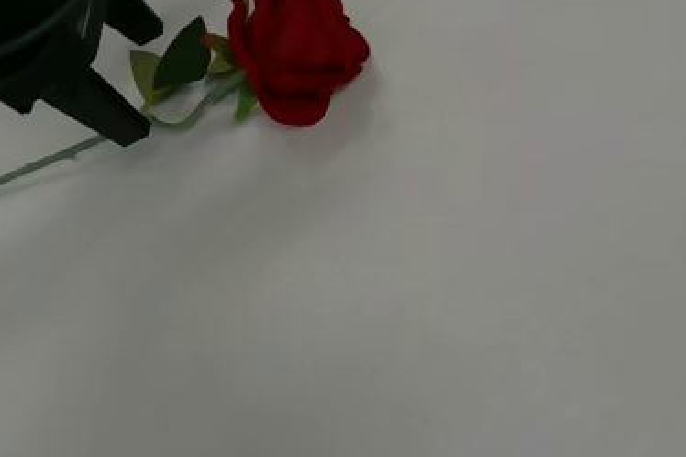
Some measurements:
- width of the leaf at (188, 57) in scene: 2.7 cm
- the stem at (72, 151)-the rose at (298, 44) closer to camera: the rose
